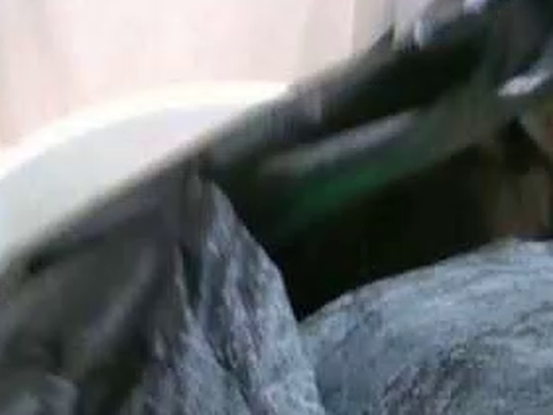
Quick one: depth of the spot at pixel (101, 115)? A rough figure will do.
About 382 mm

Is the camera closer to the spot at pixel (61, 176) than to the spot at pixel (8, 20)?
Yes

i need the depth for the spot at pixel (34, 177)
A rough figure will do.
About 355 mm

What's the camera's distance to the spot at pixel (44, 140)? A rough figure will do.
About 360 mm

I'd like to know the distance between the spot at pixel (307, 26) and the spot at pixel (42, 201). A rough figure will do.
About 621 mm

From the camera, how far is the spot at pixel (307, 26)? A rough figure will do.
About 927 mm

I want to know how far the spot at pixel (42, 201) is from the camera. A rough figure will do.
About 361 mm

